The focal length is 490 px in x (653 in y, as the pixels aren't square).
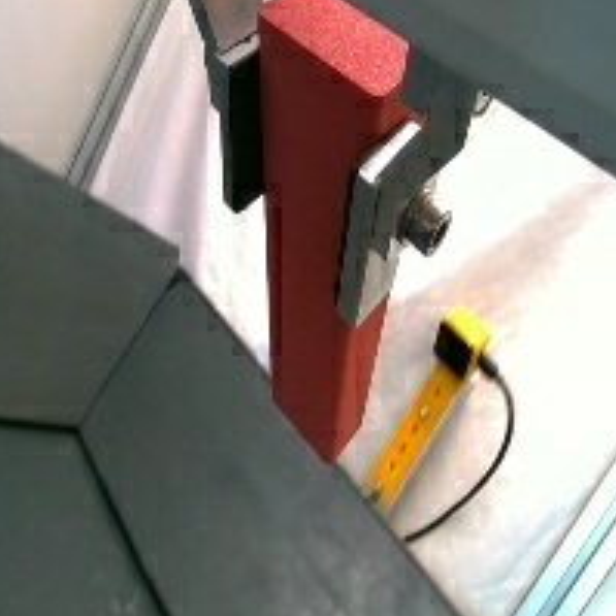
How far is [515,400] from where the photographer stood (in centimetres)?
53.9

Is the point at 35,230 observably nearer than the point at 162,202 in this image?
Yes

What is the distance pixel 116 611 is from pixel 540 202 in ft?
1.748

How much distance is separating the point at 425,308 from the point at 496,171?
145 millimetres

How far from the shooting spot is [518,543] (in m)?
0.506

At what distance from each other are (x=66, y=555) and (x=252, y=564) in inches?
6.41

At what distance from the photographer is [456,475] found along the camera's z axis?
559 millimetres

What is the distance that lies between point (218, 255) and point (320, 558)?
40.0 cm

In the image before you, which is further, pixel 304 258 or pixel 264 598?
pixel 264 598

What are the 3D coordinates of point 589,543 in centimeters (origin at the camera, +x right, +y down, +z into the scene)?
(25.5, 16.0, 44.9)

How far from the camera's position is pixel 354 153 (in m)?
0.122

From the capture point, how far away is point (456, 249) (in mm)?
585

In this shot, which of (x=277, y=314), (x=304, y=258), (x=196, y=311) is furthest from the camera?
(x=196, y=311)

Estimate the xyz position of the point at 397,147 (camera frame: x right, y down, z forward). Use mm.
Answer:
(20, -27, 110)

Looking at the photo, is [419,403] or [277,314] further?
[419,403]

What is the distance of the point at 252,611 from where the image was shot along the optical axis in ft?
1.368

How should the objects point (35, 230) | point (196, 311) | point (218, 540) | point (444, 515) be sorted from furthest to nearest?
point (196, 311) > point (444, 515) > point (35, 230) > point (218, 540)

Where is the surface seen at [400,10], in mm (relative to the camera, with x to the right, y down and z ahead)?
(14, -33, 74)

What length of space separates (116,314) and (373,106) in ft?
1.711

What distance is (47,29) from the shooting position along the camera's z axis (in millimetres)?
823

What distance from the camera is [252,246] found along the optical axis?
2.360 feet

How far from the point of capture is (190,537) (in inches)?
17.74

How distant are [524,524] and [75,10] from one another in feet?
3.014
